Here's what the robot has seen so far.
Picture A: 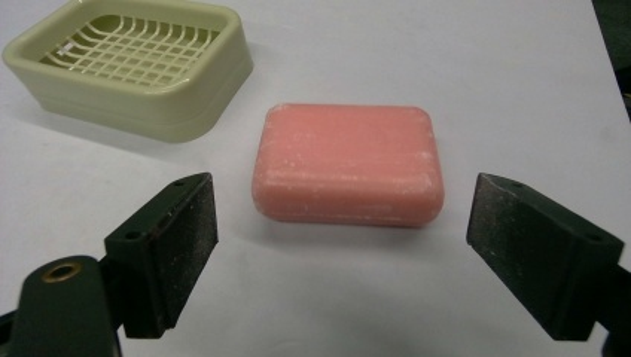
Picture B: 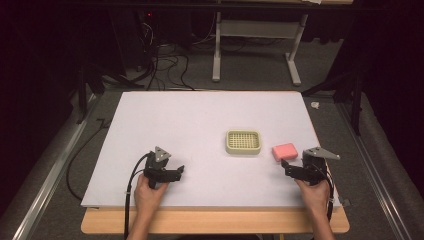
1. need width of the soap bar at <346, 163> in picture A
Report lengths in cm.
5.2 cm.
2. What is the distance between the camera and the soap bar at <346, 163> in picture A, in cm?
12.8 cm.
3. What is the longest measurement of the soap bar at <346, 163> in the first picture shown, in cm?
7.4 cm.
